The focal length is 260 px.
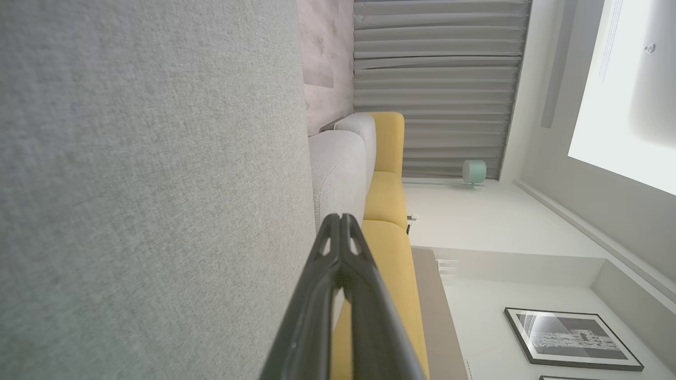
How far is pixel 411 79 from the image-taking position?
3.260m

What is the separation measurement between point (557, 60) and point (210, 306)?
397.8cm

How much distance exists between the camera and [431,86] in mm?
3248

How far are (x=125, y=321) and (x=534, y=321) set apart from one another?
212.3 centimetres

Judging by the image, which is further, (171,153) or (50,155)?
(171,153)

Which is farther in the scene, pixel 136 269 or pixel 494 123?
pixel 494 123

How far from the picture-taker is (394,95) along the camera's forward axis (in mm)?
3363

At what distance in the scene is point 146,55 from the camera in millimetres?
112

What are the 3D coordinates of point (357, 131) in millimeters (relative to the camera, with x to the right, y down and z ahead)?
(133, -469, 1728)

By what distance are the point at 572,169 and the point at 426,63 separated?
1.980 m

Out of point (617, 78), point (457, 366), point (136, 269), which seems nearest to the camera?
point (136, 269)

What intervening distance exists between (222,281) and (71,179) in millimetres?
103

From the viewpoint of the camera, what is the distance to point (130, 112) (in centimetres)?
10.6

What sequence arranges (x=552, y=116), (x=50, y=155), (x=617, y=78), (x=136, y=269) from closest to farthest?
(x=50, y=155), (x=136, y=269), (x=617, y=78), (x=552, y=116)

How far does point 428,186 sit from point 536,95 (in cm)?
165.6

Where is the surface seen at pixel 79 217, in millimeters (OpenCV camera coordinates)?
(-94, 6, 90)

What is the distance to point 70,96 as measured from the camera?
0.085 meters

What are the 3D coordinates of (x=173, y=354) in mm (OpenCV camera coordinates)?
(-87, 82, 133)

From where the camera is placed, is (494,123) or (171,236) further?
(494,123)

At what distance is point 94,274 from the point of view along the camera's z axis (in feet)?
0.314

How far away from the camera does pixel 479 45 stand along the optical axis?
117.95 inches

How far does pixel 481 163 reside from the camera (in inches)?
118.61

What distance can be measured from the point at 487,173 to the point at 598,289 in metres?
2.015
